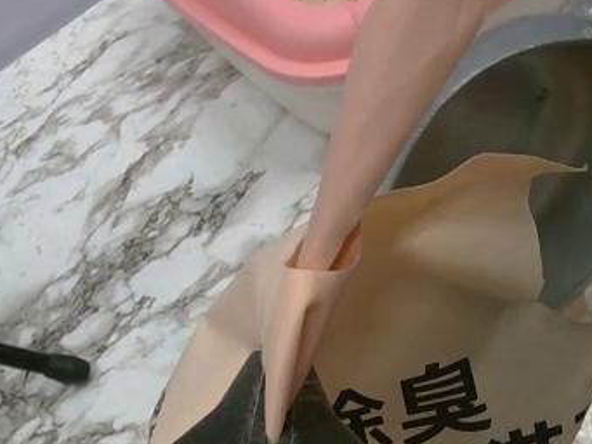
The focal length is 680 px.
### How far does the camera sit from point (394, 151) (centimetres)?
About 9.8 centimetres.

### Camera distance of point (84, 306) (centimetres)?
About 46.9 centimetres.

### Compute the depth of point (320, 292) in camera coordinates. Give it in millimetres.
About 101 millimetres.

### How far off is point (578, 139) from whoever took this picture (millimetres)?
About 186 millimetres.

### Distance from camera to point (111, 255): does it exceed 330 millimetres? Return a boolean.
True

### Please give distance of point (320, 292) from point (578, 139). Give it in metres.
About 0.117 metres.

